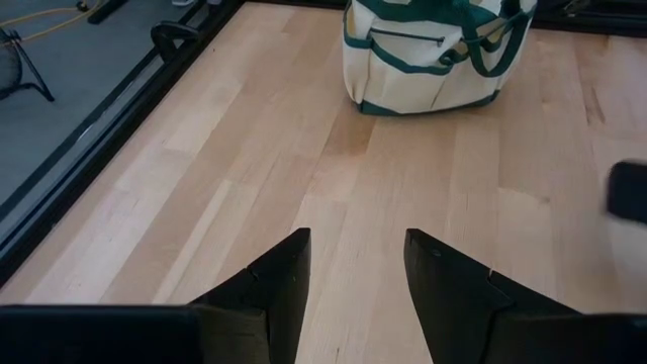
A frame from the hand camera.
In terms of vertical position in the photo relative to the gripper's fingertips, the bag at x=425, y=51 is further up.
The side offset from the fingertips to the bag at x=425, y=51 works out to 83 millimeters right.
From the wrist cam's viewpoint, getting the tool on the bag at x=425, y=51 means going up.
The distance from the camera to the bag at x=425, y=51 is 311 millimeters.
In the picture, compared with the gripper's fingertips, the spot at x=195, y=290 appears lower.
